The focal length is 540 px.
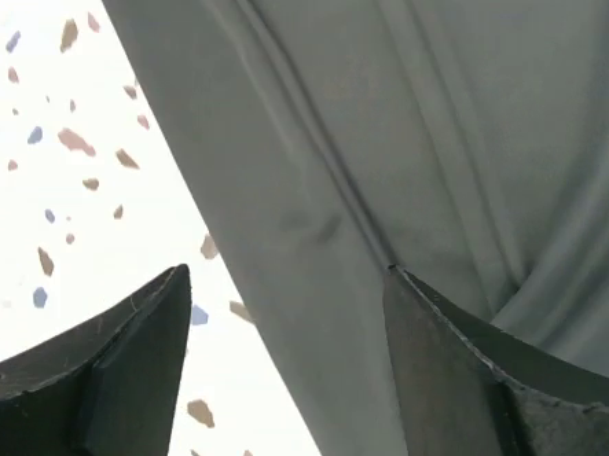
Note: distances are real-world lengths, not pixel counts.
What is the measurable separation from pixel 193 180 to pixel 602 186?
18.7cm

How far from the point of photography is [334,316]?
260mm

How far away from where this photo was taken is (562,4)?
0.201 meters

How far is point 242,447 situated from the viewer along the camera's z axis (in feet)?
0.972

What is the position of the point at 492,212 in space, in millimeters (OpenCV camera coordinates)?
(77, -7, 224)

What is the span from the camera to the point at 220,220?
0.277m

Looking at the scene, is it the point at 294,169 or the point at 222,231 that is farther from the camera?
the point at 222,231

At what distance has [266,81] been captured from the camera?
0.254 metres

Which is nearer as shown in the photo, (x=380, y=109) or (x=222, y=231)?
(x=380, y=109)

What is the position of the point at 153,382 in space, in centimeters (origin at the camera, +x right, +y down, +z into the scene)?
(-3.1, 3.1, 10.9)

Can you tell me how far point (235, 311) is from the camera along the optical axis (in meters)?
0.283

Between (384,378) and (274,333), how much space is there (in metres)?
0.059

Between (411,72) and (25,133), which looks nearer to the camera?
(411,72)

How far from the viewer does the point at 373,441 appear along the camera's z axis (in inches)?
10.34

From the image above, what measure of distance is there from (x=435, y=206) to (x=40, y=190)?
238 millimetres

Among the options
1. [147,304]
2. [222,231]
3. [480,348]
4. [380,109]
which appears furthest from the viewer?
[222,231]

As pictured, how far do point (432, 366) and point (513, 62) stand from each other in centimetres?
15.3

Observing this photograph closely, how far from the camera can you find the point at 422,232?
0.776 feet

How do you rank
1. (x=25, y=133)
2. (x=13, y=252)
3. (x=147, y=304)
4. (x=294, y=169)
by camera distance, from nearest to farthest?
(x=147, y=304), (x=294, y=169), (x=25, y=133), (x=13, y=252)

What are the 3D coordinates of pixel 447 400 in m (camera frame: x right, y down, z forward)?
(0.024, 0.029, 0.093)

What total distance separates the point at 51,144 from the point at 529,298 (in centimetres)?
27.2

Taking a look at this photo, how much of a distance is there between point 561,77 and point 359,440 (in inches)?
7.30

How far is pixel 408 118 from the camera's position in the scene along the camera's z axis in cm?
23.1
